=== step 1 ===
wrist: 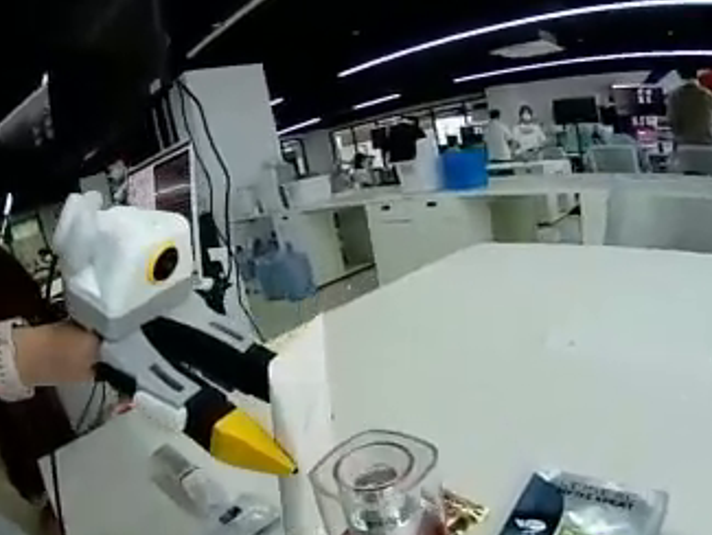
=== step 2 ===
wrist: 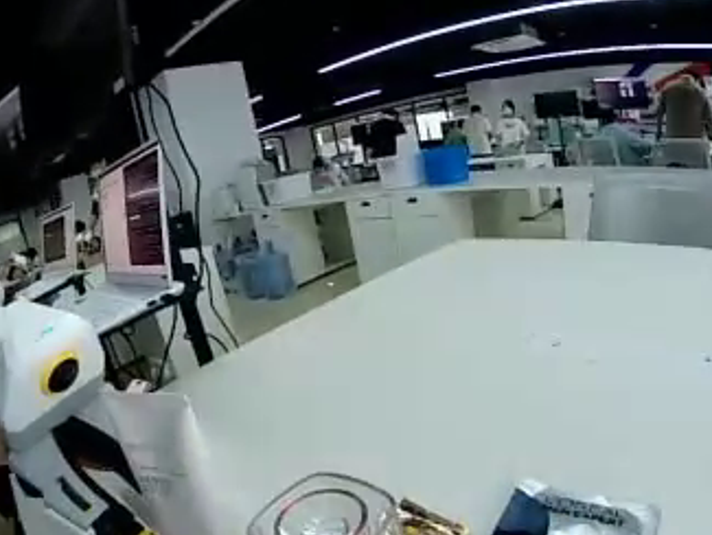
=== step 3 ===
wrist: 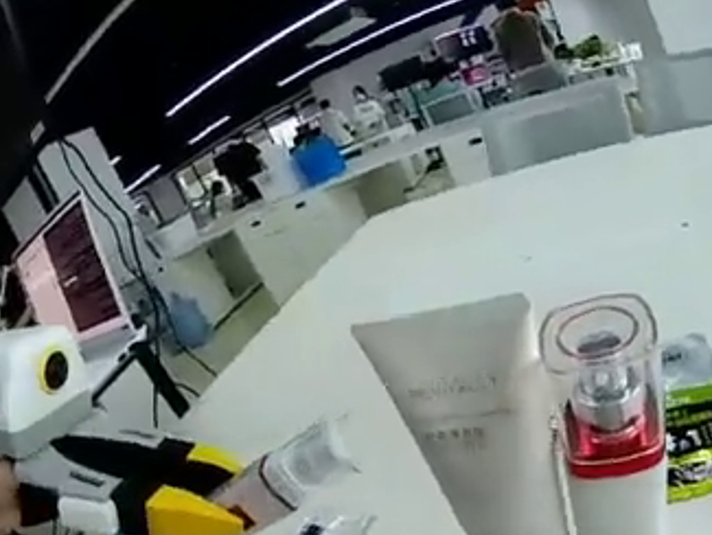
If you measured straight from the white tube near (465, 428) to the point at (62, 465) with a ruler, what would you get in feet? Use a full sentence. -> The vector from the white tube near (465, 428) to the point at (62, 465) has a length of 0.7 feet.
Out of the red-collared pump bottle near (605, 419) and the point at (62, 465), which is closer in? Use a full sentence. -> Measured from the camera, the closer of the red-collared pump bottle near (605, 419) and the point at (62, 465) is the red-collared pump bottle near (605, 419).
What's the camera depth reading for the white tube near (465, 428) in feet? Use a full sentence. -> The white tube near (465, 428) sits 0.5 feet from the camera.
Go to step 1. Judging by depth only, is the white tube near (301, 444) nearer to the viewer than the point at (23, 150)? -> Yes
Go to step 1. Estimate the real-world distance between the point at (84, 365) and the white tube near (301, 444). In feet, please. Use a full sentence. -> The segment joining the point at (84, 365) and the white tube near (301, 444) has a length of 0.5 feet.
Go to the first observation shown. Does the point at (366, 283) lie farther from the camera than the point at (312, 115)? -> No
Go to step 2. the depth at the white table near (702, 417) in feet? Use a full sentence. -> The z-distance from the camera to the white table near (702, 417) is 1.1 feet.
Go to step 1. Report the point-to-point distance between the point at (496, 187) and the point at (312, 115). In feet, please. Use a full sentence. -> A string stretched from the point at (496, 187) to the point at (312, 115) would measure 12.1 feet.
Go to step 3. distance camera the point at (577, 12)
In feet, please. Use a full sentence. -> From the look of it, the point at (577, 12) is 14.7 feet from the camera.
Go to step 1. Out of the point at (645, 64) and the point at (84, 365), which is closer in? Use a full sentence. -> In the comparison between the point at (645, 64) and the point at (84, 365), the closer to the camera is the point at (84, 365).
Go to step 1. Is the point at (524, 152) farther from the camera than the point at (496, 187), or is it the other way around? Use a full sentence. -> Comparing the point at (496, 187) and the point at (524, 152), the more distant object is the point at (524, 152).
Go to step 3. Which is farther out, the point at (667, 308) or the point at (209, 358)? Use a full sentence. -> Depth comparison of the point at (667, 308) and the point at (209, 358): the farther is the point at (209, 358).
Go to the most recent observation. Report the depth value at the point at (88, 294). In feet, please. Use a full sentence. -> The camera sees the point at (88, 294) at a depth of 2.1 feet.
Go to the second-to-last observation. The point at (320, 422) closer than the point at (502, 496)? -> No
